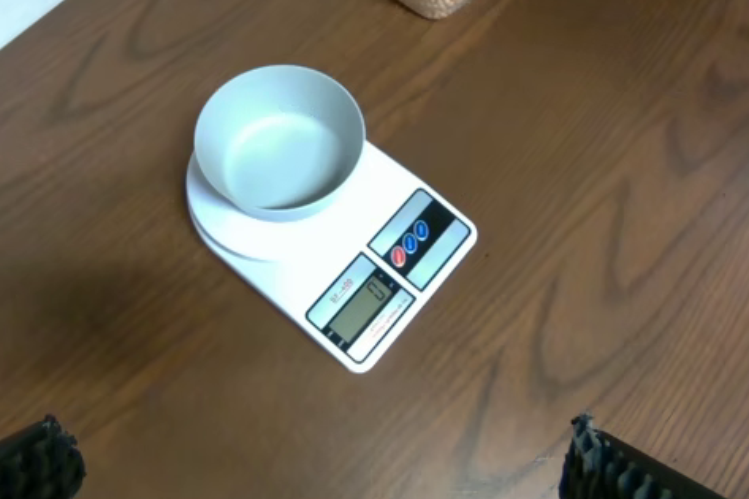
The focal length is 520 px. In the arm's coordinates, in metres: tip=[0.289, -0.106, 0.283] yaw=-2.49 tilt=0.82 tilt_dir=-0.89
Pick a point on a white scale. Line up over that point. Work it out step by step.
White scale: pixel (358, 300)
Spot straight below the gripper: (332, 467)
Error right in the image ≈ 0.019 m
Error up in the image ≈ 0.119 m
Image right, in the arm's axes = (cos(yaw), sin(yaw)) = (cos(-2.49), sin(-2.49)) = (-0.795, -0.606)
Image up, in the arm's axes = (-sin(yaw), cos(yaw)) = (0.606, -0.795)
Move = error right × image right + error up × image up = 0.019 × (-0.795, -0.606) + 0.119 × (0.606, -0.795) = (0.057, -0.106) m
Target = tip + move = (0.289, -0.106) + (0.057, -0.106) = (0.346, -0.212) m
Distance to move = √(0.057² + (-0.106)²) = 0.120 m
Lined up before moving (within 0.02 m)? 0.120 ≥ 0.02, so no
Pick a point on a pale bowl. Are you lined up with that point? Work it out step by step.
Pale bowl: pixel (281, 137)
Spot straight below the gripper: (332, 467)
Error right in the image ≈ -0.042 m
Error up in the image ≈ 0.246 m
Image right, in the arm's axes = (cos(yaw), sin(yaw)) = (cos(-2.49), sin(-2.49)) = (-0.795, -0.606)
Image up, in the arm's axes = (-sin(yaw), cos(yaw)) = (0.606, -0.795)
Move = error right × image right + error up × image up = -0.042 × (-0.795, -0.606) + 0.246 × (0.606, -0.795) = (0.182, -0.170) m
Target = tip + move = (0.289, -0.106) + (0.182, -0.170) = (0.471, -0.276) m
Distance to move = √(0.182² + (-0.170)²) = 0.249 m
Lined up (within 0.02 m)? 0.249 ≥ 0.02, so no
